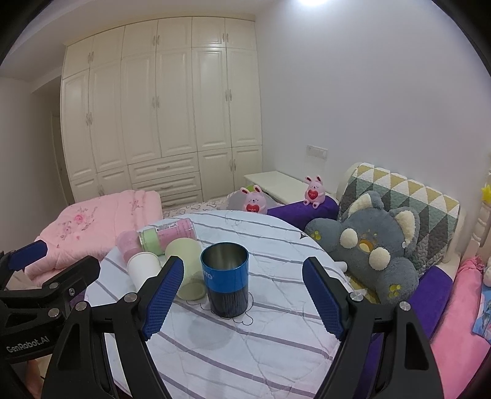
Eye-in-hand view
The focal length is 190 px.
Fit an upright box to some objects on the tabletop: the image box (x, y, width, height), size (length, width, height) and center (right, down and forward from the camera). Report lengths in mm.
- blue metal cup: [201, 242, 48, 76], [65, 65, 103], [-26, 126, 264] mm

